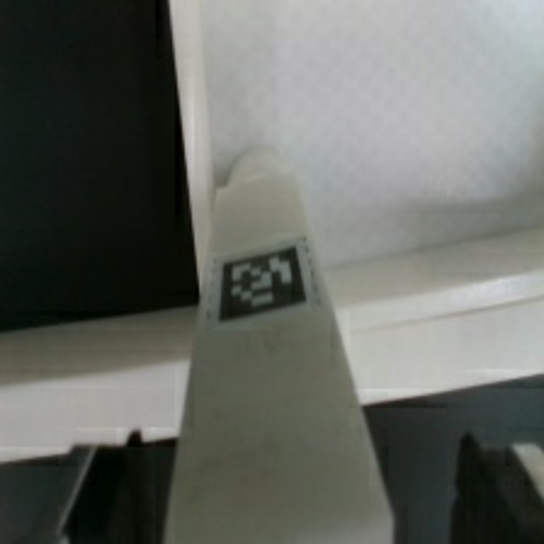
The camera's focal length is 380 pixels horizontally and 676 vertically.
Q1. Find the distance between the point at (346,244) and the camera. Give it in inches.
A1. 7.2

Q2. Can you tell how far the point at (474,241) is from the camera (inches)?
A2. 7.3

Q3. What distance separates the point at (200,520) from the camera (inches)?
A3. 2.3

